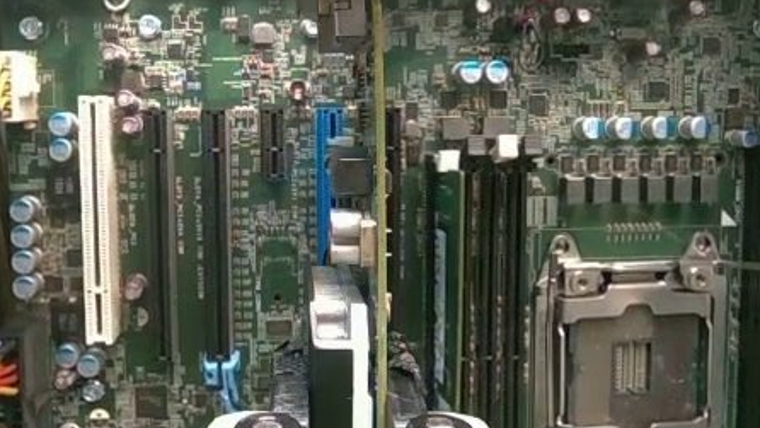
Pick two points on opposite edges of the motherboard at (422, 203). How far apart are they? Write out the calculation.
Actual span: about 27.5 cm
Edge pixels: (12, 174), (743, 226)
Span in the image = sqrt((743 - 12)^2 + (226 - 174)^2) = 733 px
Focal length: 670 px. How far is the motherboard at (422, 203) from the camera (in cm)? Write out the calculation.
Depth = focal length * actual span / span in the image = 670 * 27.5 / 733 = 25.1 cm
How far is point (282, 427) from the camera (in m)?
0.108
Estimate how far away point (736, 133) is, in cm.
24.9
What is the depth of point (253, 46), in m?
0.242
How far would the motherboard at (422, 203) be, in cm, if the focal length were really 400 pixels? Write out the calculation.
Depth = focal length * actual span / span in the image = 400 * 27.5 / 733 = 15.0 cm
